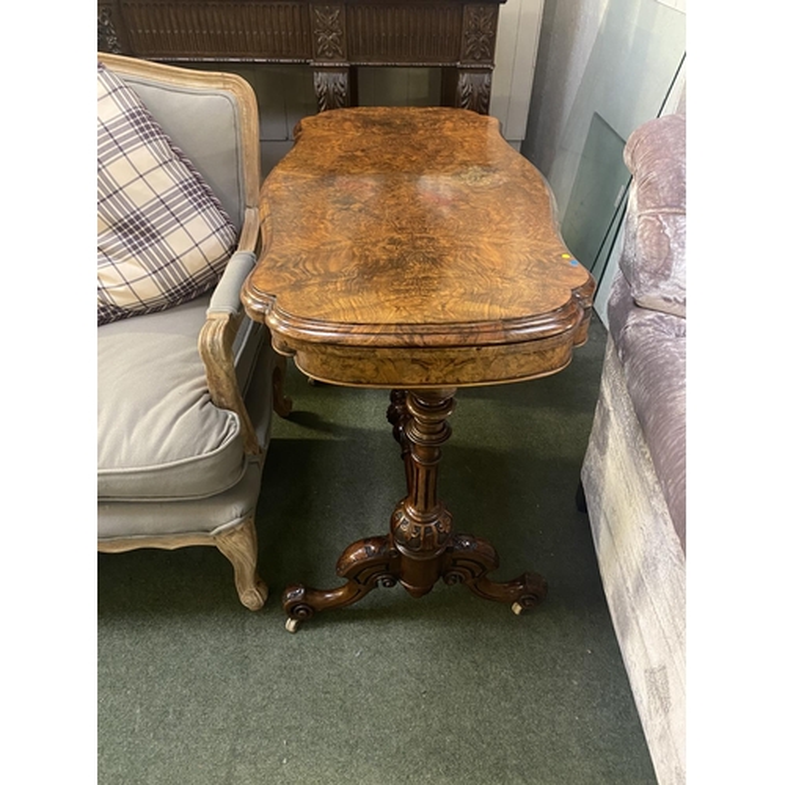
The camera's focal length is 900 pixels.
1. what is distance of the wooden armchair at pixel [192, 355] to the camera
1.68 m.
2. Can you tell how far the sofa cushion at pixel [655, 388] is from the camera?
1.44 m.
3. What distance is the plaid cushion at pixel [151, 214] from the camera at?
1.73 m.
